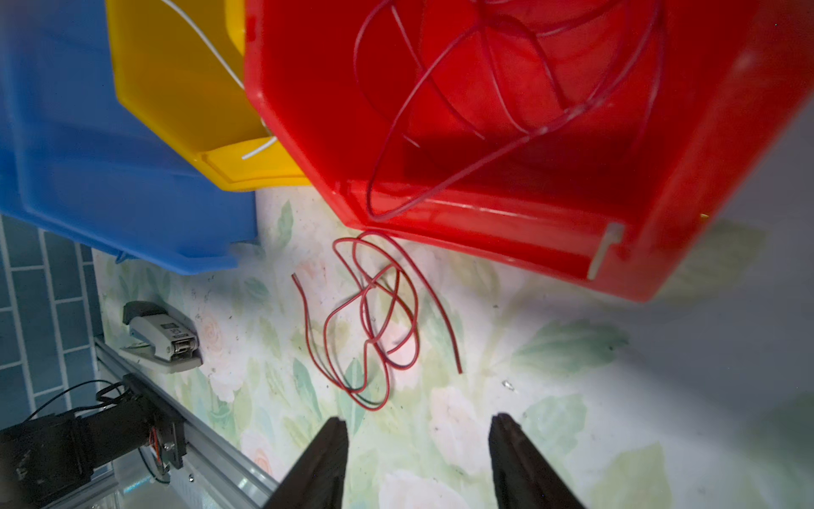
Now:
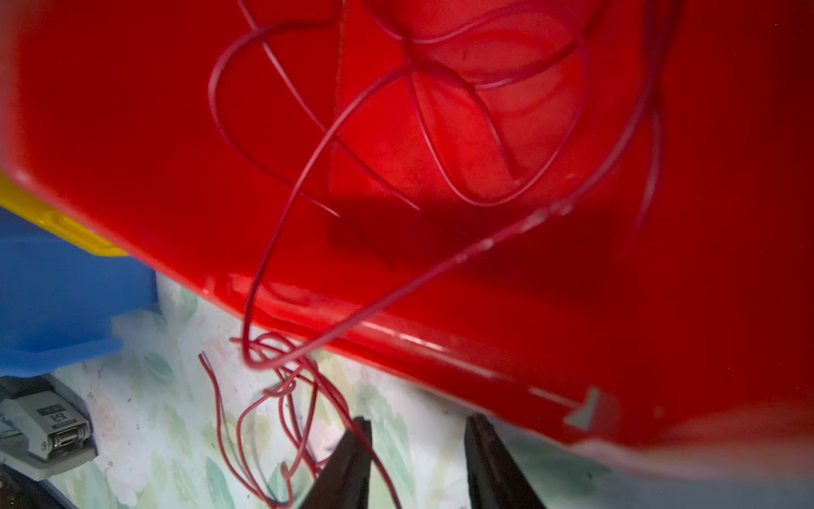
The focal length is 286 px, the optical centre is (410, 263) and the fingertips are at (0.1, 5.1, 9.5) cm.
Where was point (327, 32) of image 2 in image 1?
[415, 4]
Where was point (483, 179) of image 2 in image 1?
[536, 114]
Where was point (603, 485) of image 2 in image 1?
[622, 354]
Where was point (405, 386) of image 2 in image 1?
[463, 286]
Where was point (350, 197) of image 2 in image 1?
[427, 134]
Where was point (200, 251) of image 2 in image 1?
[334, 162]
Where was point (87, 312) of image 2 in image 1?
[212, 236]
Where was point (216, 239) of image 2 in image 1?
[342, 156]
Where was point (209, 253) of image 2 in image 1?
[338, 164]
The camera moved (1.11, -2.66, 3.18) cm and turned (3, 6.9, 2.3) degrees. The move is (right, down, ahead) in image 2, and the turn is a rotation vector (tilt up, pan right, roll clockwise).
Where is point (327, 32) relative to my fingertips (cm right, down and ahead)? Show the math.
In image 1: (415, 4)
Lens distortion: small
Corrected for the turn = (415, 4) rotated by (-3, -6.9, -2.3) degrees = (371, 29)
Disparity in x = 371 - 327 = 44 px
Pixels from centre = 371 - 410 = -39 px
Depth = (focal length * move right - pixels from centre * move ahead) / disparity = (286 * 1.11 - (-39) * 3.18) / 44 = (317.46 - (-124.02)) / 44 = 441.48 / 44 = 10.0 cm
Right of the camera: about -2.9 cm
Down from the camera: about -7.6 cm
Offset = (right, down, depth) - fingertips = (-2.9, -7.6, 10.0) - (0.1, 5.1, 9.5) = (-3.0, -12.7, 0.5) cm
Between the fingers? no
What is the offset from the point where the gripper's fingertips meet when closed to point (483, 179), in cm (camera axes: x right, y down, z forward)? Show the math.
In image 1: (536, 114)
Lens distortion: small, but non-square pixels can throw off triangulation
Depth by eye: about 9.1 cm
Right of the camera: about 2.3 cm
Down from the camera: about -2.5 cm
Offset = (right, down, depth) - fingertips = (2.3, -2.5, 9.1) - (0.1, 5.1, 9.5) = (2.2, -7.6, -0.4) cm
Between the fingers? no
